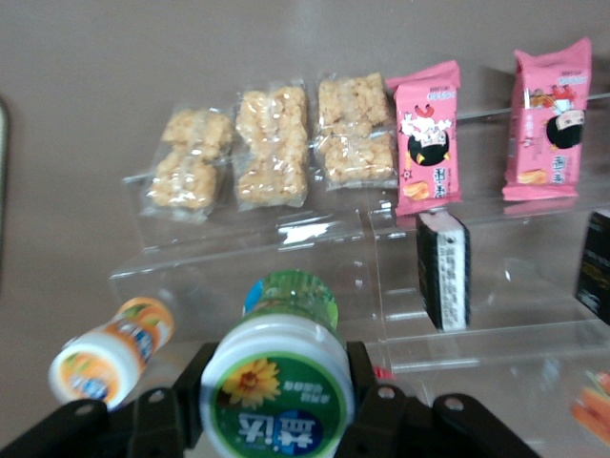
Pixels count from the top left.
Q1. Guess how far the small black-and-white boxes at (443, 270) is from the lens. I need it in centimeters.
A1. Estimated at 24.9 centimeters.

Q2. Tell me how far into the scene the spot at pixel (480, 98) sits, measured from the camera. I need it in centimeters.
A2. About 35.1 centimeters.

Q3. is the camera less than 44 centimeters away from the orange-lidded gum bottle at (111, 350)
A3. yep

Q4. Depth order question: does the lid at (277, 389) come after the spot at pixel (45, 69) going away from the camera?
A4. nope

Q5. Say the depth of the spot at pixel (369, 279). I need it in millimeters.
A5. 395 millimeters, roughly.

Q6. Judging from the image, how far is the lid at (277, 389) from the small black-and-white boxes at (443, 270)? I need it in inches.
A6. Looks like 6.6 inches.

